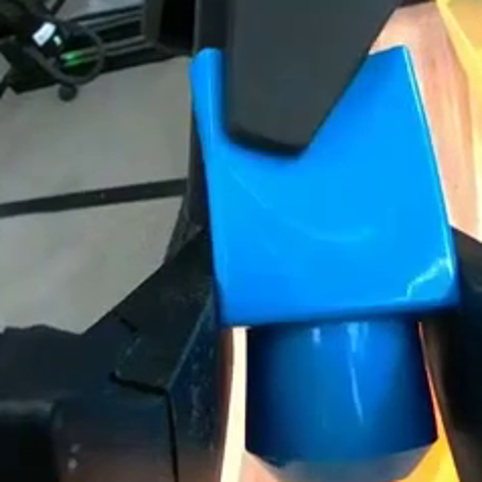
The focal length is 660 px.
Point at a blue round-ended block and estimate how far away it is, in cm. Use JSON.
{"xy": [339, 393], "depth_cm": 8.1}
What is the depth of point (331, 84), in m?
0.09
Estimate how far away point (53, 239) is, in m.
1.92
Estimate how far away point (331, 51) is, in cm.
8.9
